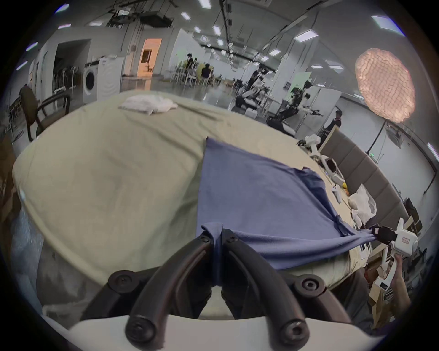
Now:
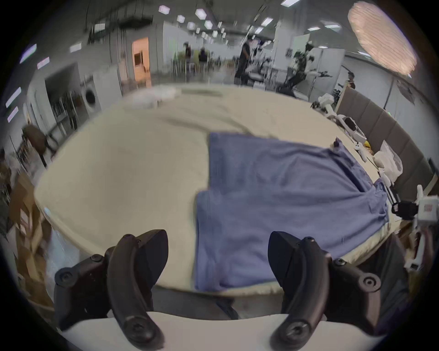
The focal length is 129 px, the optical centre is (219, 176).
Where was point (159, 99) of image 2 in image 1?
[155, 108]
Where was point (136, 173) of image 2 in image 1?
[117, 186]
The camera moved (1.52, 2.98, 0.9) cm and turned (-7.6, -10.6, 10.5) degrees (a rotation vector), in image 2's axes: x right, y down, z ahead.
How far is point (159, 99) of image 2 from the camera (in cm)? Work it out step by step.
In image 1: (155, 108)
Lens distortion: too large to triangulate
Depth by eye ≈ 50.7 cm
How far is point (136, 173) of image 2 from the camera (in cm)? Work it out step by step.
In image 1: (117, 186)
Lens distortion: too large to triangulate
Depth by eye ≈ 24.4 cm
